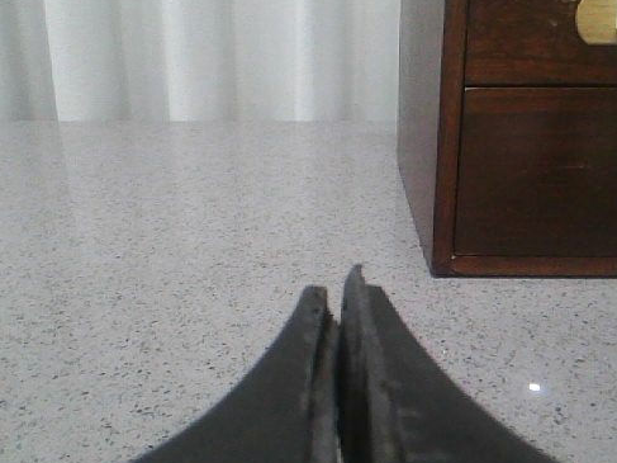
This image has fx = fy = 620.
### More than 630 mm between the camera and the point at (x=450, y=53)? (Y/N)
N

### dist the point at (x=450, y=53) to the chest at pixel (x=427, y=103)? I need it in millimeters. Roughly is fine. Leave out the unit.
60

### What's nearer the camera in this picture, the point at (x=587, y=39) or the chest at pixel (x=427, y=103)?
point at (x=587, y=39)

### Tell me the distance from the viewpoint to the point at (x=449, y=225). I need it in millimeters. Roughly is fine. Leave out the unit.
359

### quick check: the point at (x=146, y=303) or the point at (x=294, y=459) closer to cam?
point at (x=294, y=459)

